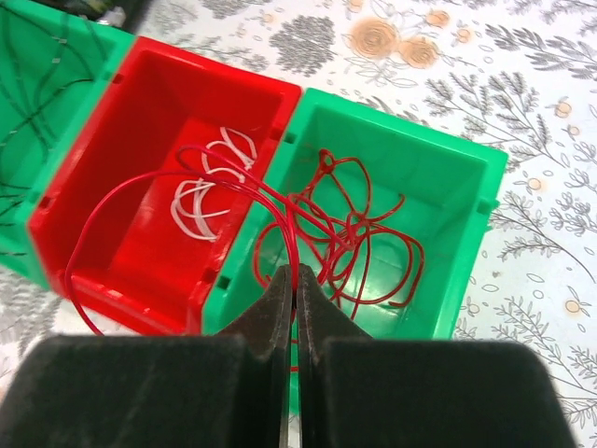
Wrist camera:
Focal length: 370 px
Operator: Distance, the surface at x=146, y=423 to the surface at x=496, y=132?
Robot: about 315 mm
Operator: Now determine: the surface at x=146, y=423 or the surface at x=496, y=132, which is farther from the camera?
Robot: the surface at x=496, y=132
Operator: What distance is the surface at x=229, y=269 from the camera at?
Robot: about 194 mm
Operator: Of the surface at x=370, y=31 and the surface at x=354, y=268, which lies nearer to the camera?
Robot: the surface at x=354, y=268
Operator: Depth estimate for the surface at x=413, y=98, please.
Robot: about 296 mm
